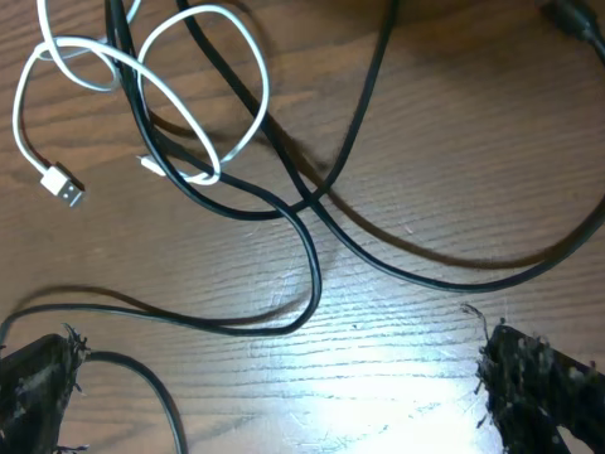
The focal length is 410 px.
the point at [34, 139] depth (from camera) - 24.7 centimetres
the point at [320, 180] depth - 22.0 centimetres
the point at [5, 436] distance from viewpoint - 6.7 centimetres
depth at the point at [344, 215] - 22.1 centimetres
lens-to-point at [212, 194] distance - 23.3 centimetres
